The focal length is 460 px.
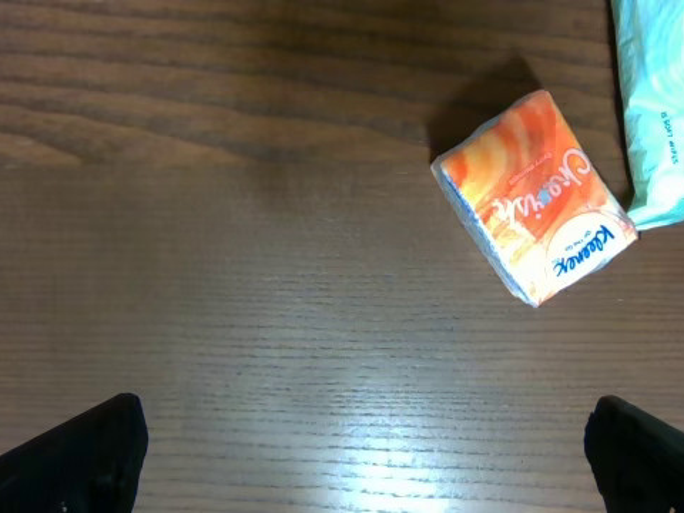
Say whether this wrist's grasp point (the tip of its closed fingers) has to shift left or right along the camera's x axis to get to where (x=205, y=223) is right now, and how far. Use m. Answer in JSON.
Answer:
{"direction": "left", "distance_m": 0.065}

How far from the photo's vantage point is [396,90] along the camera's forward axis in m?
0.202

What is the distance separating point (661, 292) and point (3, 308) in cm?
30.9

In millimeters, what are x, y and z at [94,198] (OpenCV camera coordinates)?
(-111, -26, 213)

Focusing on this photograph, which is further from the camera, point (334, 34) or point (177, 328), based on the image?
point (177, 328)

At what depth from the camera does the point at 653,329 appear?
21.3 cm

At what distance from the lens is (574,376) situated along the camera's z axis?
21.7cm

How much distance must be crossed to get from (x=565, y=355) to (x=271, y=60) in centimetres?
19.2

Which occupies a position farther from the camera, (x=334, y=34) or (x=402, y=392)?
(x=402, y=392)

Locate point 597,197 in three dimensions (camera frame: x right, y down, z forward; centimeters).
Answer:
(10.0, -2.3, 17.5)

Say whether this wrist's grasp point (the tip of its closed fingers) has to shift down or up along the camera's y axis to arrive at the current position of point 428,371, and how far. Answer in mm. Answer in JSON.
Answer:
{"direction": "down", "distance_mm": 21}

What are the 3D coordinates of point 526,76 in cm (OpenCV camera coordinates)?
(8.1, -7.9, 19.9)

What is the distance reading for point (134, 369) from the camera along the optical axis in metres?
0.224

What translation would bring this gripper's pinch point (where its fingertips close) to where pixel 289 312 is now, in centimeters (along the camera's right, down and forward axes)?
(-2.8, -0.8, 12.2)

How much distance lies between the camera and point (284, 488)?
9.04 inches

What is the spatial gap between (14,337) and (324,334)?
0.476 feet

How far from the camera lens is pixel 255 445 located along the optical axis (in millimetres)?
227

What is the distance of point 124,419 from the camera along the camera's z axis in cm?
9.0

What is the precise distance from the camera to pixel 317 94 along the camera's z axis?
0.667 feet

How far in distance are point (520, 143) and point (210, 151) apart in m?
0.131

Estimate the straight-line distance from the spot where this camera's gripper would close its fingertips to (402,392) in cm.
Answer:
13.2

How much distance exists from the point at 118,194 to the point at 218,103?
2.40 inches

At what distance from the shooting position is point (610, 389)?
21.8cm

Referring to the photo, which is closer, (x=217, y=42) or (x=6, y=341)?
(x=217, y=42)

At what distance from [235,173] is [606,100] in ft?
0.553
